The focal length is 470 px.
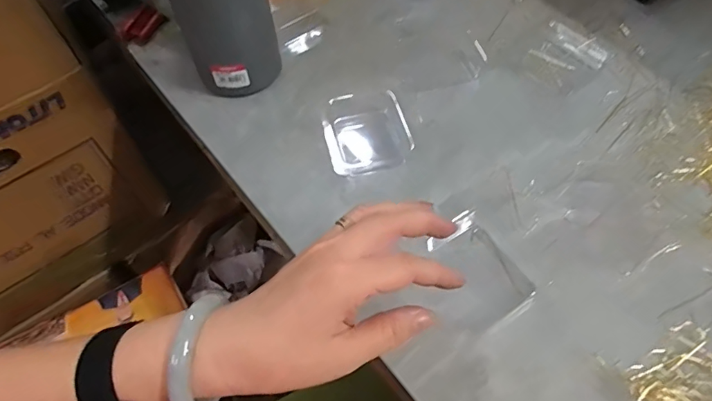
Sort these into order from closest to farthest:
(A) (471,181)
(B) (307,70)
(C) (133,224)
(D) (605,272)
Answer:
(D) (605,272), (A) (471,181), (B) (307,70), (C) (133,224)

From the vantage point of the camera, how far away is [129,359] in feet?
0.83

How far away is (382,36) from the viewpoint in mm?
510

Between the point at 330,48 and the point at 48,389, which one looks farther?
the point at 330,48

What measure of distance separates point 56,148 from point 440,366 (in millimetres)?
508

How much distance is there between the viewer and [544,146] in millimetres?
413

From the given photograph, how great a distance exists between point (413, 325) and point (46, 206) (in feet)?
1.79

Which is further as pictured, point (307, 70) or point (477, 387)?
point (307, 70)

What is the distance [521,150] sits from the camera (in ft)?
1.34

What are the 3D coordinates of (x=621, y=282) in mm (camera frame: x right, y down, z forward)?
(191, 59, 333)

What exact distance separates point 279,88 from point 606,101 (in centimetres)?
31.3

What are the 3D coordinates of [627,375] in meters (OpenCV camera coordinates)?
(0.173, 0.111, 0.295)

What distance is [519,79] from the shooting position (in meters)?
0.46

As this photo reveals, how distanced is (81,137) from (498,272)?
0.51 meters

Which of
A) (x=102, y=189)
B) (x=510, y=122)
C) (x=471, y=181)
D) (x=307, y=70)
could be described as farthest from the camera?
(x=102, y=189)

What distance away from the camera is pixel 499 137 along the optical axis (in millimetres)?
419

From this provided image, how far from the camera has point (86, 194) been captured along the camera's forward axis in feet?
2.05

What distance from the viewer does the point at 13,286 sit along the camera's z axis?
0.64 meters

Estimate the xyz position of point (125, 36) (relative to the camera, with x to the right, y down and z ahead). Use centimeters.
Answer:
(-25.6, -18.2, 52.3)

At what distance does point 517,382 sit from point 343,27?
0.40 metres

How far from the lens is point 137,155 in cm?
63.9

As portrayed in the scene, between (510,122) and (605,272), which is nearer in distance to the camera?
(605,272)

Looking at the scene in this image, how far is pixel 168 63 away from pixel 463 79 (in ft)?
1.02
